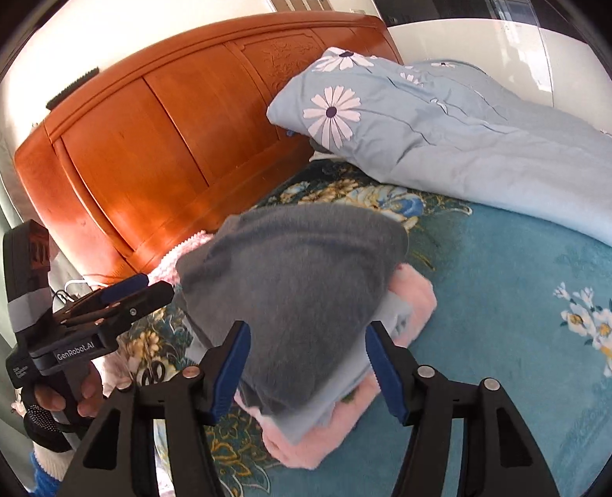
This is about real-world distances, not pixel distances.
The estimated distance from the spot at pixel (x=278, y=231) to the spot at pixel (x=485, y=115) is 722 millimetres.
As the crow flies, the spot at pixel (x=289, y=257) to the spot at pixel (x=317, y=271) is 27 millimetres.
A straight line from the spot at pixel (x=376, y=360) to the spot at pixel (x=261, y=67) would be 777 millimetres long.
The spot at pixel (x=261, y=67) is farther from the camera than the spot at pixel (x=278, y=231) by 350 millimetres.
